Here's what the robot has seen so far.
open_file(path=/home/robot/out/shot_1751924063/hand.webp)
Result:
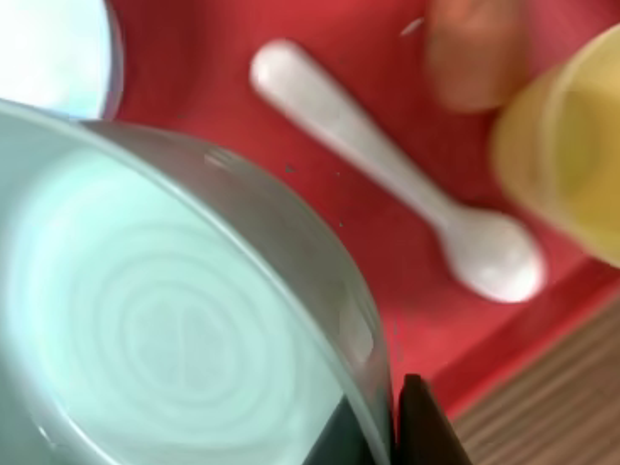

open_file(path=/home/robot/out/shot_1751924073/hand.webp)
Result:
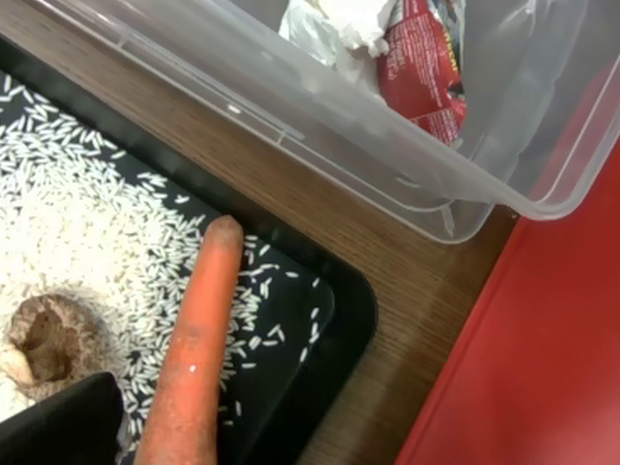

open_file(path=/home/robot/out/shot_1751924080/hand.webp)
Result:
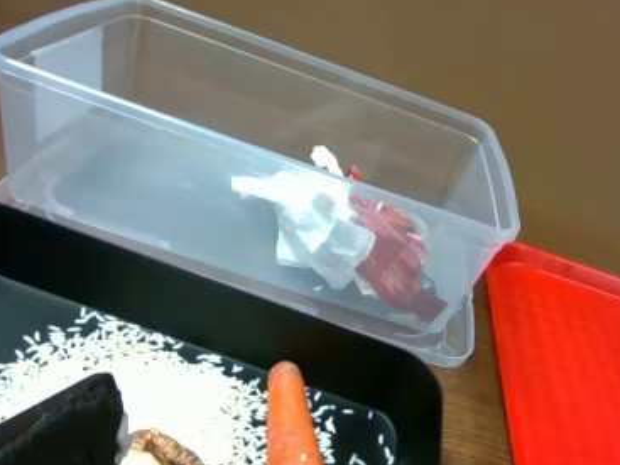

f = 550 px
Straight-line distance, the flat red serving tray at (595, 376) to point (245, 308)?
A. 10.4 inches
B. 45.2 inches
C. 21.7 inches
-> A
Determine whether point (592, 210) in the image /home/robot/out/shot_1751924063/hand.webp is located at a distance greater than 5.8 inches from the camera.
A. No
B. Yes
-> B
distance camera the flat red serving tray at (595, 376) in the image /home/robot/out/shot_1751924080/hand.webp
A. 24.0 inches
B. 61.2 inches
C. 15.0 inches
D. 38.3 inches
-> C
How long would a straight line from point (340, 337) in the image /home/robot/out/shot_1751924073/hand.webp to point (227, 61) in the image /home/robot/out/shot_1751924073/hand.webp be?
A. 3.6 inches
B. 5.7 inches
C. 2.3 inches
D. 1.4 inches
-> B
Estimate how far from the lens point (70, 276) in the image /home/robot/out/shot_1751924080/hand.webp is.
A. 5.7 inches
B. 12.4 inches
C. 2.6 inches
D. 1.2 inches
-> B
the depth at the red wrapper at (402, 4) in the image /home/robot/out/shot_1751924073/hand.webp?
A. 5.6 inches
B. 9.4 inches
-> B
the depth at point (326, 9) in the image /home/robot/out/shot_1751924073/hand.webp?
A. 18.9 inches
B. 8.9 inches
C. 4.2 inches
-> B
